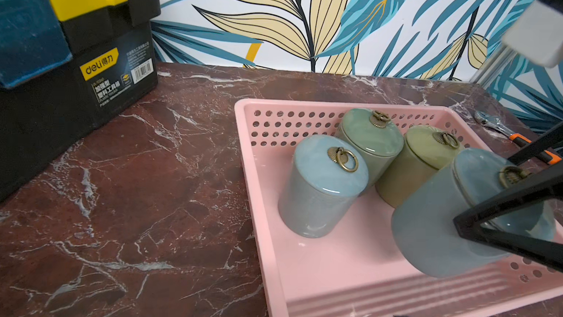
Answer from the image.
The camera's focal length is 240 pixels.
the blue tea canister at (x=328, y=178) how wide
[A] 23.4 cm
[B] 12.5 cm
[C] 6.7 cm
C
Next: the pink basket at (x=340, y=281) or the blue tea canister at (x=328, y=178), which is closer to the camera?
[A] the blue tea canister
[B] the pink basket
A
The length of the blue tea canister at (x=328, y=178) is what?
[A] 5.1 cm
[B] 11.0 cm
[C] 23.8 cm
B
